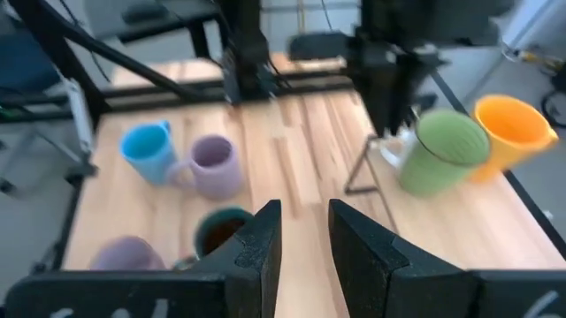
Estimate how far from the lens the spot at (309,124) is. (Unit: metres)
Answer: Looks like 0.686 metres.
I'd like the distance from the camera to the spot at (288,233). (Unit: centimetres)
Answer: Around 52.8 centimetres.
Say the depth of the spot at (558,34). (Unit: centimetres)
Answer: 226.8 centimetres from the camera.
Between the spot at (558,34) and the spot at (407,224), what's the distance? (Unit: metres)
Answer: They're about 2.984 metres apart.
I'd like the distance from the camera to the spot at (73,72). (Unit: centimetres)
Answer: 58.6 centimetres, roughly.
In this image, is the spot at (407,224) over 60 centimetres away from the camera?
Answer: No
